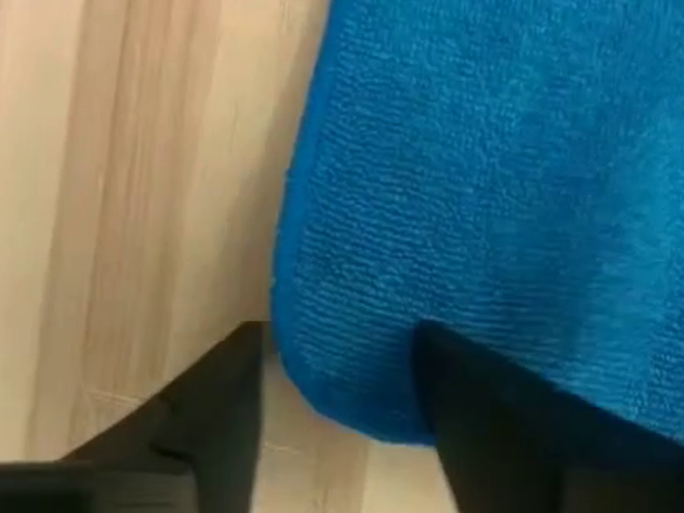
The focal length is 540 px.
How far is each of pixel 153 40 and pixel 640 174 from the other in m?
0.095

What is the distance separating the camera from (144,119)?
0.100m

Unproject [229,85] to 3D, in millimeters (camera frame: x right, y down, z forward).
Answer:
(-22, -33, 102)

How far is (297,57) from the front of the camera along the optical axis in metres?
0.103

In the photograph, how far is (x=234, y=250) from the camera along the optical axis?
101 mm

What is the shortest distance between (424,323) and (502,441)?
3.3 cm

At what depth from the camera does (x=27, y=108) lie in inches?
3.86

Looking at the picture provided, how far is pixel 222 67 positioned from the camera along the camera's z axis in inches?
3.99

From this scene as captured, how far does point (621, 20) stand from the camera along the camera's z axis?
10.4cm

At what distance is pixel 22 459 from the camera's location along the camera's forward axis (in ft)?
0.319

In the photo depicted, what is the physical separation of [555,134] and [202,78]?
68mm

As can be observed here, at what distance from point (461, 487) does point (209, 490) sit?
0.045m

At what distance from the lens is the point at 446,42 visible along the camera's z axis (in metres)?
0.102

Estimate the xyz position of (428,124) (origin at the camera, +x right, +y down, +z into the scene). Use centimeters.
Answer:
(1.6, -2.5, 10.2)

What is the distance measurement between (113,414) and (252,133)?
0.195 ft

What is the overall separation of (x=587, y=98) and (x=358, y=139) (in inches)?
1.74

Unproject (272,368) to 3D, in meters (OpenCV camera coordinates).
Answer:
(-0.013, 0.021, 0.100)

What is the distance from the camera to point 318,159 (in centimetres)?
9.8
